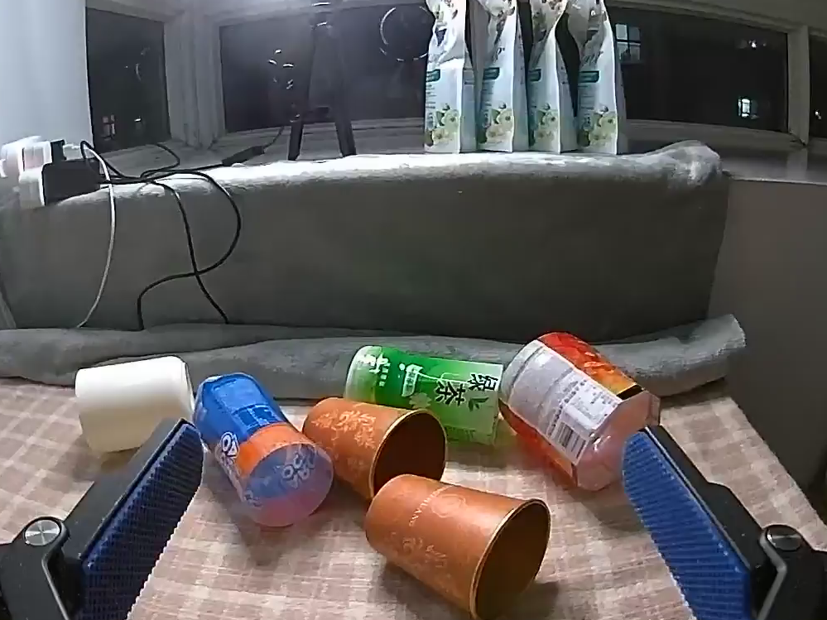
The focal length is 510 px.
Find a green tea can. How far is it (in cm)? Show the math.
Pixel: (425, 391)
Endpoints: (345, 382), (498, 406)
Apparent span = √((498 - 345)² + (406 - 382)²) = 155 px
Real span ≈ 11.7 cm
Distance from the camera = focal length × real span / apparent span = 510 × 11.7 / 155 = 38.5 cm
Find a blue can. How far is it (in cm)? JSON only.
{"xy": [262, 463], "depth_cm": 28.6}
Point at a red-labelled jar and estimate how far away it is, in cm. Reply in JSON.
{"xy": [571, 412], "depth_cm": 30.8}
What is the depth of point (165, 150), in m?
1.084
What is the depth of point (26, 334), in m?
0.480
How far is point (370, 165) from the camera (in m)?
0.454
